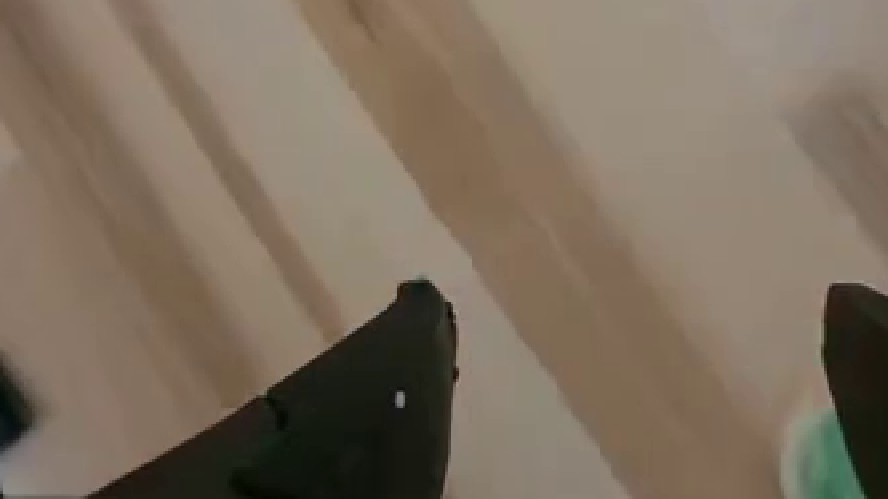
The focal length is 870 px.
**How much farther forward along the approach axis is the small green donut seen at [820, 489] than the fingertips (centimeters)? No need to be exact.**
7 cm

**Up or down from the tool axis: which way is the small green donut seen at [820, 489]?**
down

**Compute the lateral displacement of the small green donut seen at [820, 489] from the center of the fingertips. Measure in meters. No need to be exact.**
0.05 m to the right

